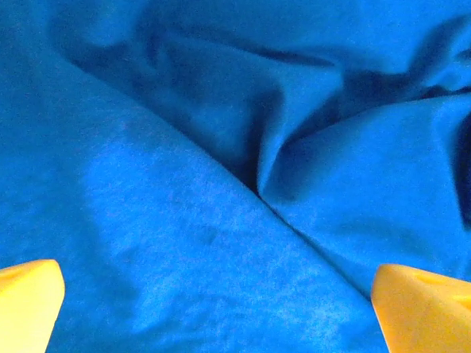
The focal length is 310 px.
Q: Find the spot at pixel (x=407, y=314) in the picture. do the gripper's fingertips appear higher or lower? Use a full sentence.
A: In the picture, the gripper's fingertips appear higher than the spot at pixel (x=407, y=314).
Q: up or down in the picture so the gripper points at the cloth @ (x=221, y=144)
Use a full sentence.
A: Pointing the TCP at the cloth means moving it in the image up.
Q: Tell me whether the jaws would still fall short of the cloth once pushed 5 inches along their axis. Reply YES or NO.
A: NO
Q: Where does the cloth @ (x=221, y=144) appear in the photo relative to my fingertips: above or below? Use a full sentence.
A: The cloth @ (x=221, y=144) appears above the fingertips in the photo.
